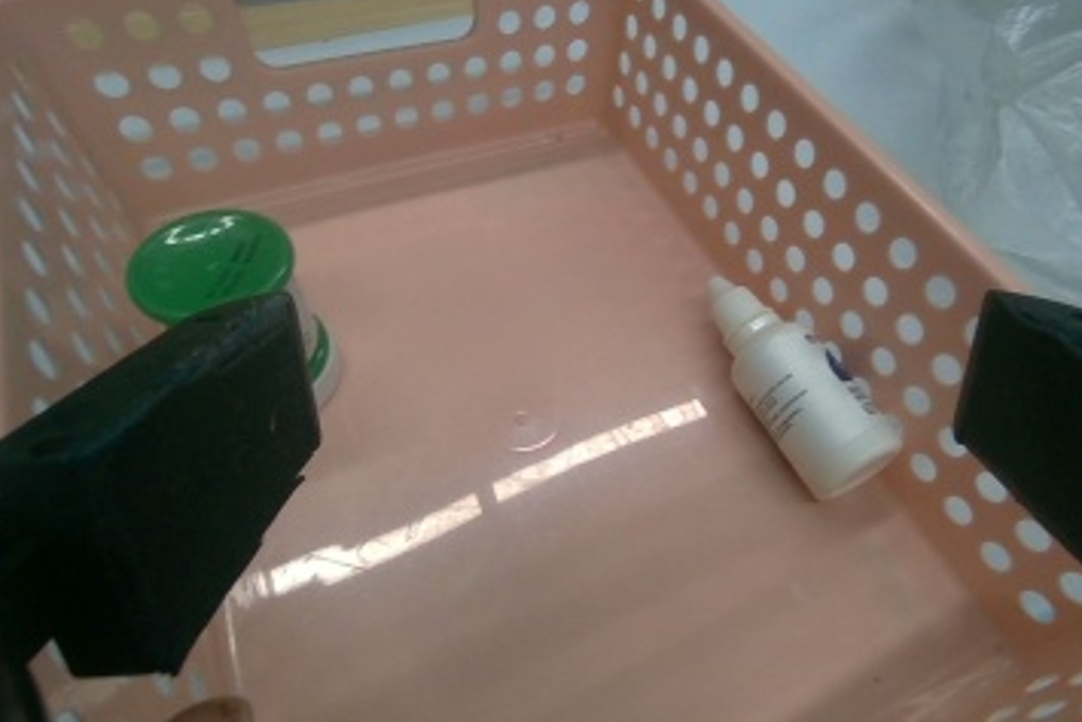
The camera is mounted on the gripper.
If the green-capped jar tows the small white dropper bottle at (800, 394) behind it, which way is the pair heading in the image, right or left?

left

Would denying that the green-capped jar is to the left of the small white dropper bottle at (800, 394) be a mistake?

yes

